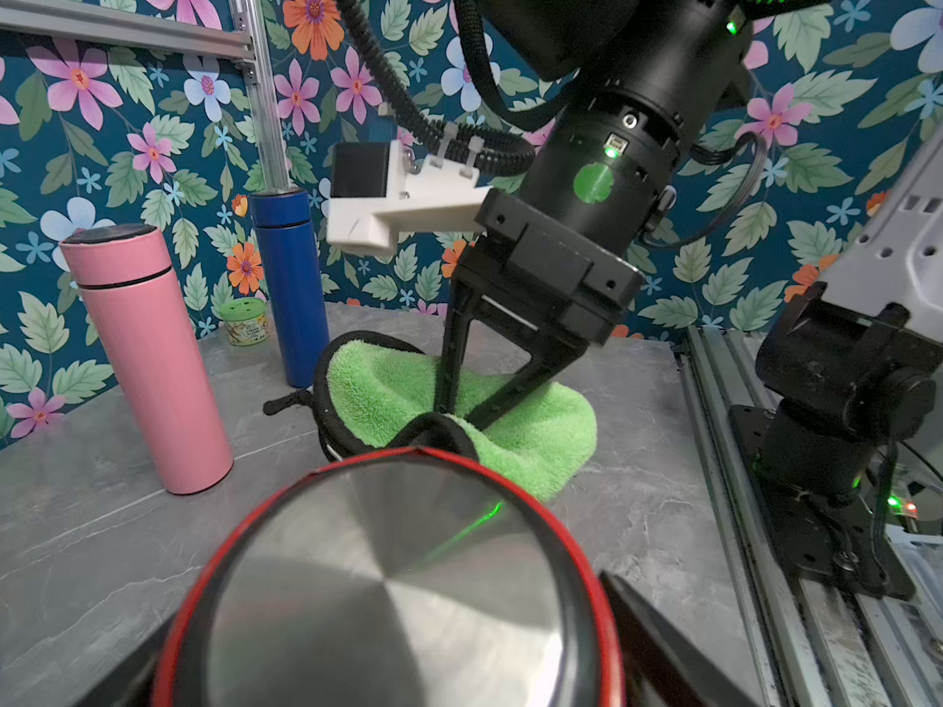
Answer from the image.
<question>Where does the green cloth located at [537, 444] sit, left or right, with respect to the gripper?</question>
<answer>That's right.</answer>
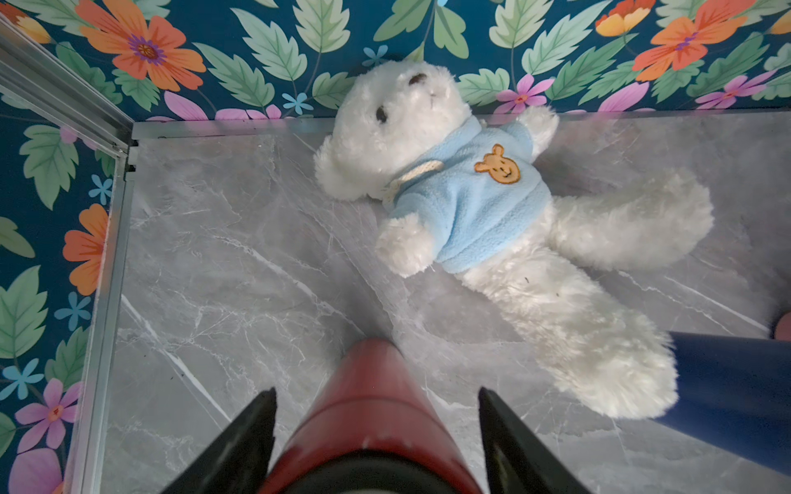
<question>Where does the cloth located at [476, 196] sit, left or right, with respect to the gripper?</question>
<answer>That's right.</answer>
